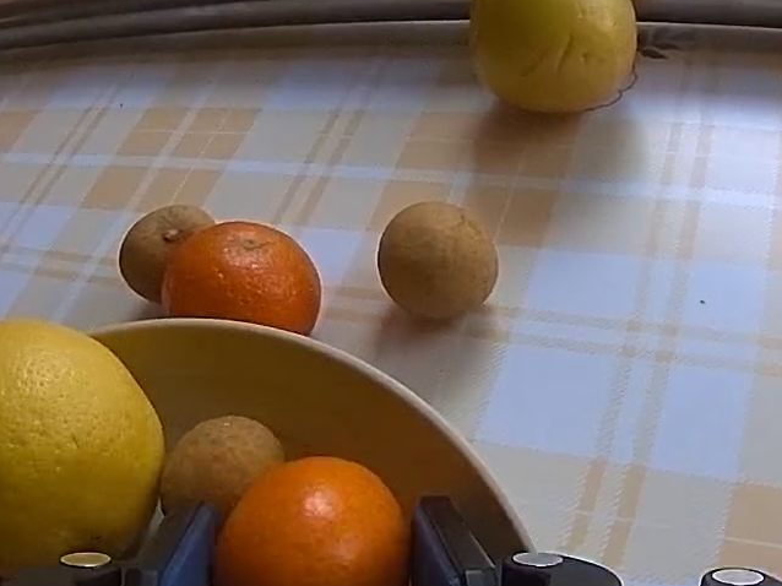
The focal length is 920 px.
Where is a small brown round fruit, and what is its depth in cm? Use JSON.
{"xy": [436, 258], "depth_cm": 20.1}
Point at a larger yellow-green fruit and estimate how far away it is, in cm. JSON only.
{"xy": [28, 429], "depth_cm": 16.6}
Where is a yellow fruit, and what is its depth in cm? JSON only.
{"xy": [552, 25], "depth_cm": 21.8}
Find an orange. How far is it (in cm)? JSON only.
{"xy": [314, 546], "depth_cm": 12.9}
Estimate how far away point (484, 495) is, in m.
0.14
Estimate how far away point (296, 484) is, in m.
0.14
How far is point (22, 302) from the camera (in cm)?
27.4
